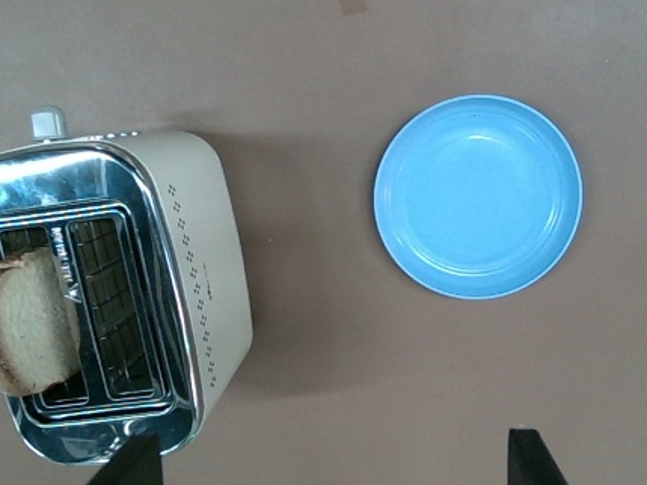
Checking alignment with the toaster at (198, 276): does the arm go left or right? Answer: It's left for the toaster at (198, 276).
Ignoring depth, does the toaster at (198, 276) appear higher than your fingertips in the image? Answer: Yes.
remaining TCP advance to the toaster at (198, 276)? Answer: 29.8 centimetres forward.
